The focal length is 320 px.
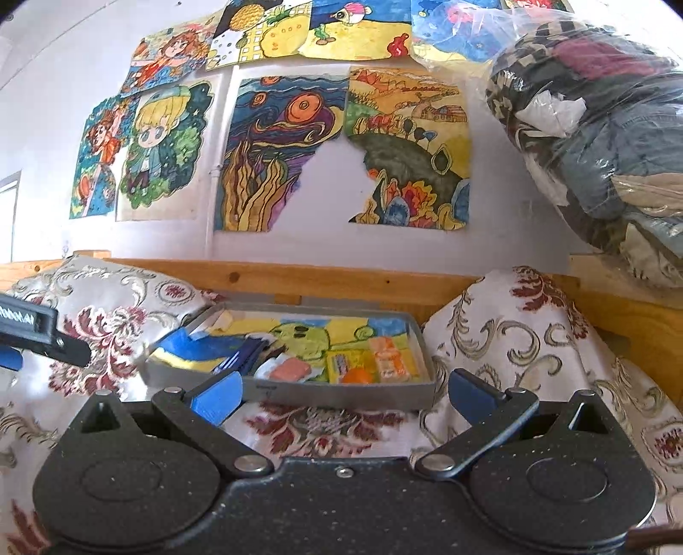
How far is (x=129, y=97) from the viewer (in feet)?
2.02

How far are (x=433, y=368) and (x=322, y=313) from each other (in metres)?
0.26

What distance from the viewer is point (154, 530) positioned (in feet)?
0.11

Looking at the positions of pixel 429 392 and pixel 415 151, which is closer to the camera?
pixel 429 392

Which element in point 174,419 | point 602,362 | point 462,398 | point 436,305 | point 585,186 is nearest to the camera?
point 174,419

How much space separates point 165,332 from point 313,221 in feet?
1.14

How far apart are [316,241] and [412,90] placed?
0.39 meters

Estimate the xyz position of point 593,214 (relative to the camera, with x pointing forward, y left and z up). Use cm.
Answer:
(32.4, -33.5, 10.7)

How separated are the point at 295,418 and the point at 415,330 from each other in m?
0.25

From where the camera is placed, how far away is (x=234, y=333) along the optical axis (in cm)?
51.4

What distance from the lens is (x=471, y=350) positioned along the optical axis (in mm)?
376

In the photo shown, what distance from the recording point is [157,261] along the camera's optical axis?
0.58 meters

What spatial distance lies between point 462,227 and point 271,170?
0.40 metres

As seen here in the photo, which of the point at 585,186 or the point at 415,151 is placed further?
the point at 415,151

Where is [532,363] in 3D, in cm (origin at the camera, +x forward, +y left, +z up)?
(27.0, -18.4, -6.8)

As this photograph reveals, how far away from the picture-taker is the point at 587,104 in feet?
0.86

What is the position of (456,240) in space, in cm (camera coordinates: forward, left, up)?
(60.0, -21.9, 10.4)

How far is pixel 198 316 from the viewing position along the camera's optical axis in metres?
0.48

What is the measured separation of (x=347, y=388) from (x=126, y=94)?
37.76 inches

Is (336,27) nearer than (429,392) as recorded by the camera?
No

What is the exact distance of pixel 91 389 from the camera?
297mm

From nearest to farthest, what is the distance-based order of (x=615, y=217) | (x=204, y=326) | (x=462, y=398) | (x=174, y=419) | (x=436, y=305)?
1. (x=174, y=419)
2. (x=462, y=398)
3. (x=615, y=217)
4. (x=204, y=326)
5. (x=436, y=305)

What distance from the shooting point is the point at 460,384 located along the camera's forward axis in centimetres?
11.2
